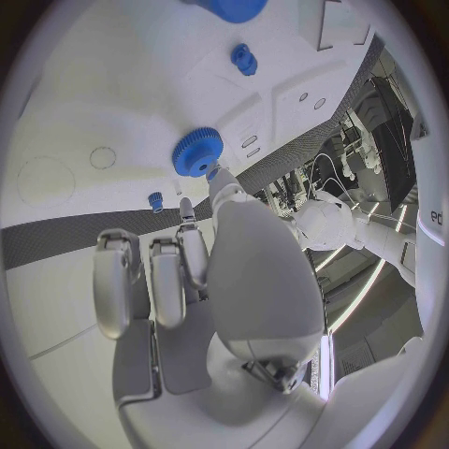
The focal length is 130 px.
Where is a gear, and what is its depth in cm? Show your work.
Pixel: (198, 152)
Opposite edges: (177, 172), (217, 132)
Size in pixels = √((217 − 177)² + (172 − 132)²) = 57 px
Real size ≈ 5.9 cm
Distance from the camera = focal length × real size / size in pixels = 130 × 5.9 / 57 = 13.5 cm
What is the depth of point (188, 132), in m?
0.11
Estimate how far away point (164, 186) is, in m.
0.17
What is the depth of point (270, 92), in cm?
9.6
